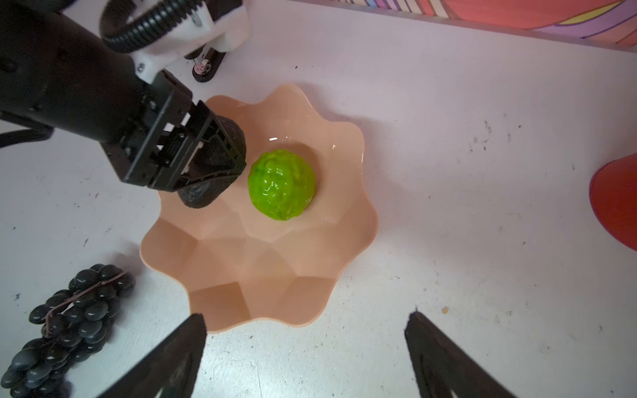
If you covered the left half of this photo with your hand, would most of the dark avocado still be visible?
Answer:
No.
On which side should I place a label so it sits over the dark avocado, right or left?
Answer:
Left.
